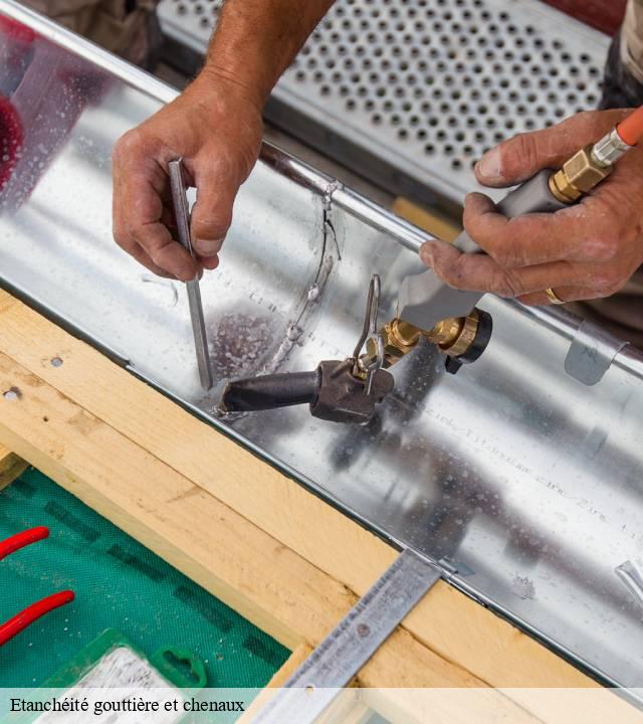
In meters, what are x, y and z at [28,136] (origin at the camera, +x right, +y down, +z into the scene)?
(-0.40, -0.31, 1.27)

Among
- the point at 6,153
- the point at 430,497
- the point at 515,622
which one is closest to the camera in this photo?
the point at 515,622

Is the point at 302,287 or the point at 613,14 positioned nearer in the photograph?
the point at 302,287

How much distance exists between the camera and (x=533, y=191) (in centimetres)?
75

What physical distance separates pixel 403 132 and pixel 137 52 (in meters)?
0.52

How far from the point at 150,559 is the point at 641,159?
57cm

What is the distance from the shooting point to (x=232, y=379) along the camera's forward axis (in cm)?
114

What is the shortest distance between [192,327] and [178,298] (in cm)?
8

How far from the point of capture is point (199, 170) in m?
0.97

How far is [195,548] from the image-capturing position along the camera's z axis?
31.8 inches

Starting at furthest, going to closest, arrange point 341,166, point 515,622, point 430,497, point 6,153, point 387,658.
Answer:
point 341,166 → point 6,153 → point 430,497 → point 515,622 → point 387,658

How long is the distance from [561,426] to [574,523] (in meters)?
0.11

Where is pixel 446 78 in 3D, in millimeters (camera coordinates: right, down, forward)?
(217, -490, 1620)

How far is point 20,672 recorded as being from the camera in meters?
0.83

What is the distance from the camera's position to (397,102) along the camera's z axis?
161 cm

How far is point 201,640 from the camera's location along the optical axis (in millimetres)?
860

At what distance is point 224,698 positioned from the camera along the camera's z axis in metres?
0.82

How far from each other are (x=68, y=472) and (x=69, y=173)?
1.81 feet

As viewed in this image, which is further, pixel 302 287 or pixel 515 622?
pixel 302 287

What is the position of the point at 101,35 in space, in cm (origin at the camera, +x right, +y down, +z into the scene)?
(-38, -57, 163)

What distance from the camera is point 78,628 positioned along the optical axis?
85 cm

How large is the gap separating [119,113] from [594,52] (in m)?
0.88
